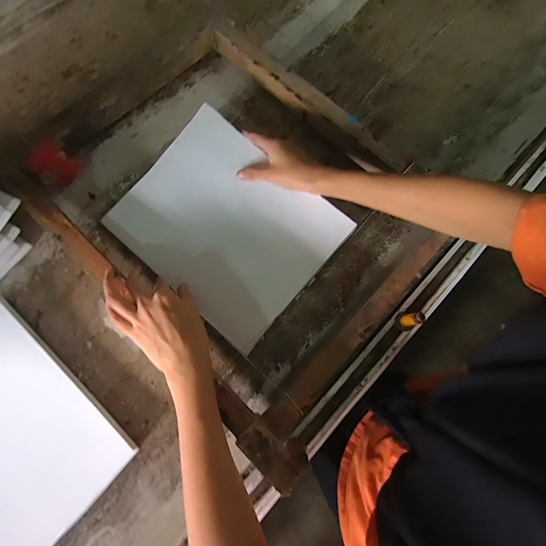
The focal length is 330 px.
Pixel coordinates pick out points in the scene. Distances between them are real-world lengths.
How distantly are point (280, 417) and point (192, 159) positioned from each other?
1.170 ft

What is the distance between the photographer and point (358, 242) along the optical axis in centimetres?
46.8

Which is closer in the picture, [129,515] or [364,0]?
[129,515]

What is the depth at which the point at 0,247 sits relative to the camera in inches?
16.11

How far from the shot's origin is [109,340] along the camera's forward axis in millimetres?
422

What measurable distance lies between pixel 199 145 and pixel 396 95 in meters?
0.325

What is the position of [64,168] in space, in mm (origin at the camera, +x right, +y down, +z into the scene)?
(-295, -147, 472)

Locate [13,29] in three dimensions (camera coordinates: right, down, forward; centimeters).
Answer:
(-44.4, -41.7, 56.9)

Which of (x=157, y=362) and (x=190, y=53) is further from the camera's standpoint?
(x=190, y=53)

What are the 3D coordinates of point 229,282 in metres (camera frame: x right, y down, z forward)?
(-0.057, 0.013, 0.438)

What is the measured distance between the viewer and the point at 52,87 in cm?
53.5

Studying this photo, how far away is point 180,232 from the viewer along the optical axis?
454 millimetres

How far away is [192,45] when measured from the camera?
1.661 ft

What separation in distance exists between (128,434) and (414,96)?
63.9cm

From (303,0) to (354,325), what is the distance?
1.948 ft

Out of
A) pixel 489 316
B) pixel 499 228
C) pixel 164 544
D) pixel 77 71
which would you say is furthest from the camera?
pixel 489 316

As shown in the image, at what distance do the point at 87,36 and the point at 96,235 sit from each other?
36.8cm

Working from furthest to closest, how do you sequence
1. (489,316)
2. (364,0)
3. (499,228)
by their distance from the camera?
(489,316) → (364,0) → (499,228)

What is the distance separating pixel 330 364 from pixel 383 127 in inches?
15.58

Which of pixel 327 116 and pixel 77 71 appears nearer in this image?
pixel 327 116

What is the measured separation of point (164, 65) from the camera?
19.83 inches

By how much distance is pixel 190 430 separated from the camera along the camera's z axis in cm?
30.5

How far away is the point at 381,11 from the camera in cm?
59.6
